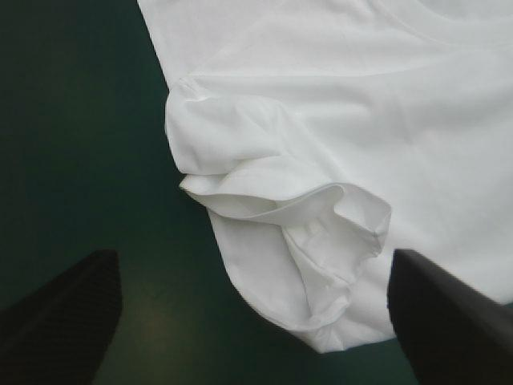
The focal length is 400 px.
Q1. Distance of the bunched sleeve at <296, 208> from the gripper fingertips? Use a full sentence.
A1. The distance separating the bunched sleeve at <296, 208> from the fingertips is 6.0 in.

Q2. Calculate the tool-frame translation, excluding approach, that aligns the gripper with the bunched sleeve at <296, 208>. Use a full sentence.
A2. Move the gripper 1.2 in to the right and 1.8 in down.

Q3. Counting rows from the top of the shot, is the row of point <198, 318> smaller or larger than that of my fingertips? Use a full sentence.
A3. The row number is larger for point <198, 318>.

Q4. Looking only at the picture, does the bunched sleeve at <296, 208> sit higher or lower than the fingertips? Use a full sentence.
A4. In the picture, the bunched sleeve at <296, 208> appears higher than the fingertips.

